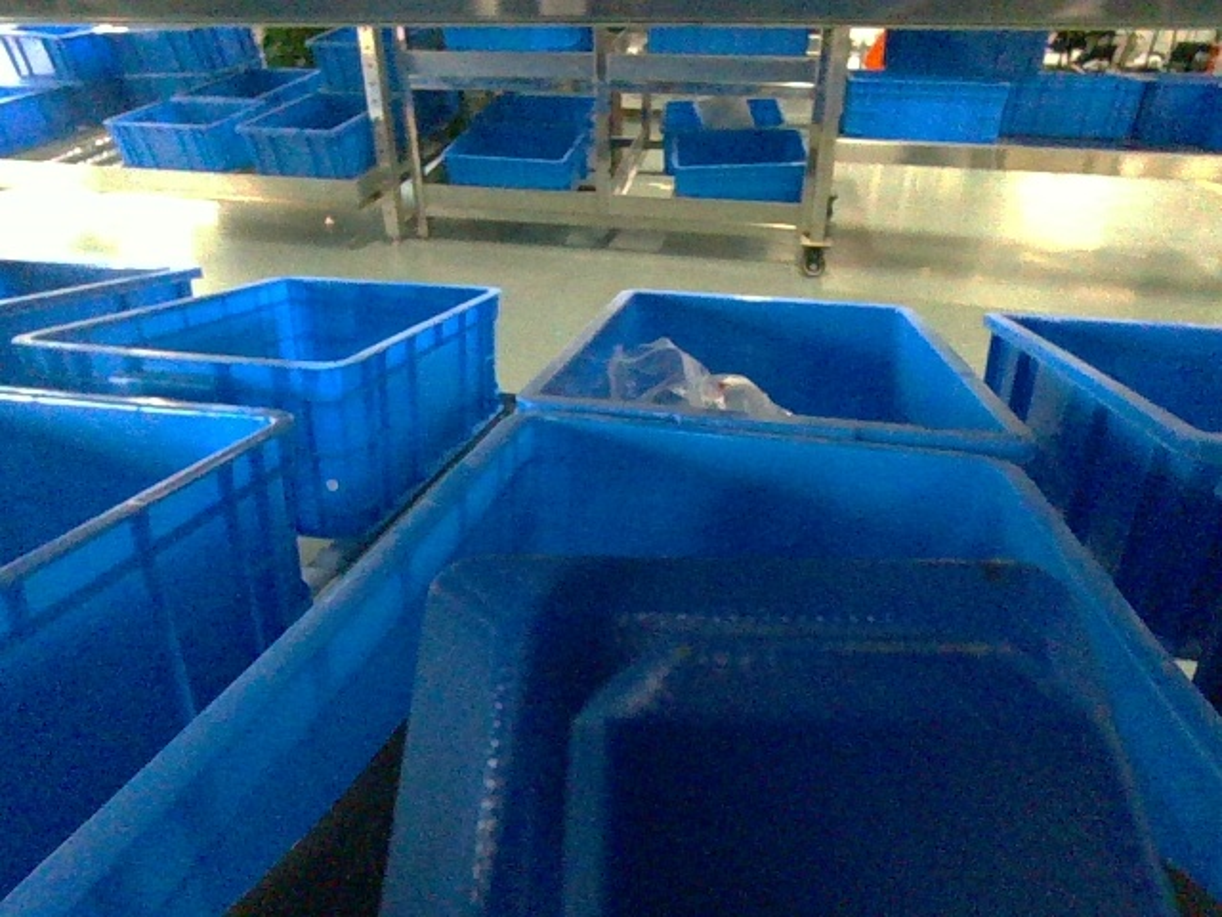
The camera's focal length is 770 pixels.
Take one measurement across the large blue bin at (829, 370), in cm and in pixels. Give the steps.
Actual size ≈ 34.1 cm
Endpoints: (573, 343), (983, 387)
Size in the image = √((983 − 573)² + (387 − 343)²) = 412 px
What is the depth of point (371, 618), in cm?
31.4
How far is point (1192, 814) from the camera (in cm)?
24.6
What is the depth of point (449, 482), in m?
0.413
